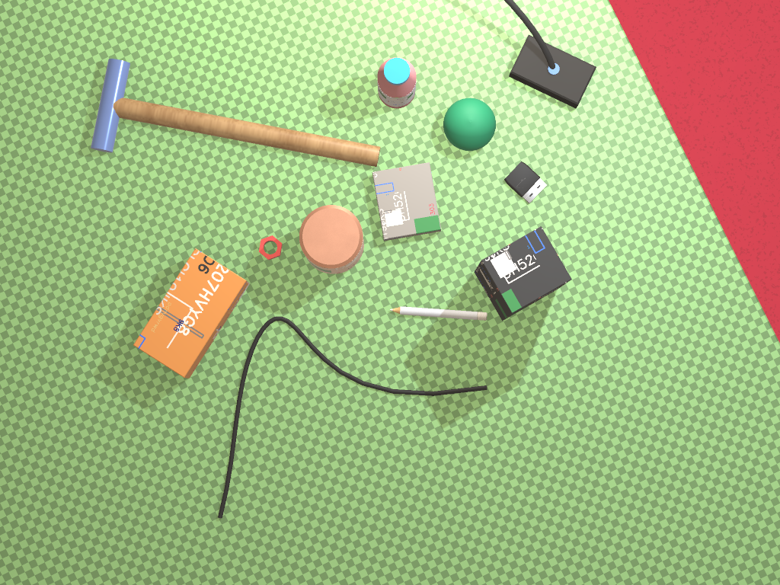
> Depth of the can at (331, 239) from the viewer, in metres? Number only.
2.41
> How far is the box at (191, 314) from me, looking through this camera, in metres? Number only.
2.46
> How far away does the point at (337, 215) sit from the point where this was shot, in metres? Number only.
2.42
